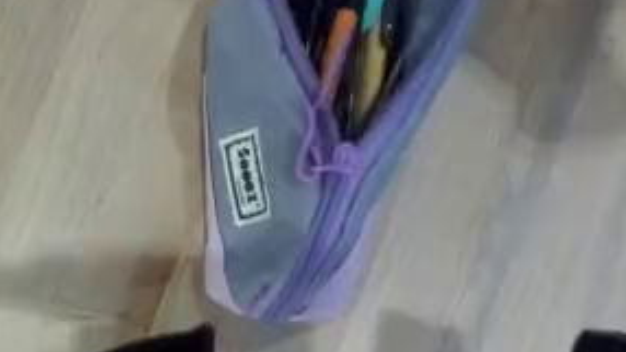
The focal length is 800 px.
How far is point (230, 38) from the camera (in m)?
0.340
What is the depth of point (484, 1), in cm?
41.0
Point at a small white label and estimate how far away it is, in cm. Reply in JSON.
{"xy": [250, 197], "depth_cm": 34.5}
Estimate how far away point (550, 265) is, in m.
0.405
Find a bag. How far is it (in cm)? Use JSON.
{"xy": [294, 180], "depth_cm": 32.6}
